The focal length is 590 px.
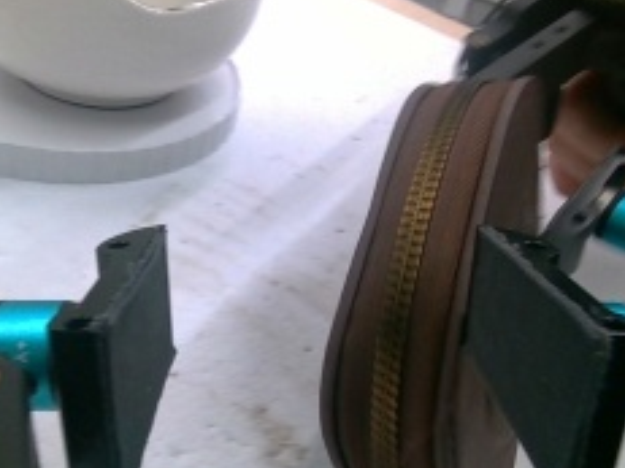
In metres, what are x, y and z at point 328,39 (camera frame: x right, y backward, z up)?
(0.011, -0.423, 0.137)

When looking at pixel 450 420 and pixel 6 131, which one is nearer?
pixel 450 420

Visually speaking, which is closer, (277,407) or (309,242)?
(277,407)

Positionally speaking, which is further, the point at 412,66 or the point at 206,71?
the point at 412,66

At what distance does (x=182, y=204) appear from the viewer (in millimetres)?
237

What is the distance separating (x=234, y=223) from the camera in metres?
0.238

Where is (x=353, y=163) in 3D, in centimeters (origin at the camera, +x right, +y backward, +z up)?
(2.0, -30.2, 3.5)

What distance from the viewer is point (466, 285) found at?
0.110m

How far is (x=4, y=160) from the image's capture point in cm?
21.4

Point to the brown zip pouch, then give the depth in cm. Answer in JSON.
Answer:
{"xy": [412, 334], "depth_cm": 11.9}

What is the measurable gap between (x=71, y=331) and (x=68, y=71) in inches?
6.85

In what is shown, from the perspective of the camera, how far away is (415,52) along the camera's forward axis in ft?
1.476

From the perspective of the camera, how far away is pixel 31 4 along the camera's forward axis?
0.636 feet

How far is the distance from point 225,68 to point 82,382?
26.2 centimetres

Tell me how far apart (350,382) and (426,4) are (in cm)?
304.2

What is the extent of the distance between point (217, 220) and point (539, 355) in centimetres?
17.1

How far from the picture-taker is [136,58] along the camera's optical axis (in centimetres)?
21.5

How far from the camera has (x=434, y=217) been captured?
5.06 inches
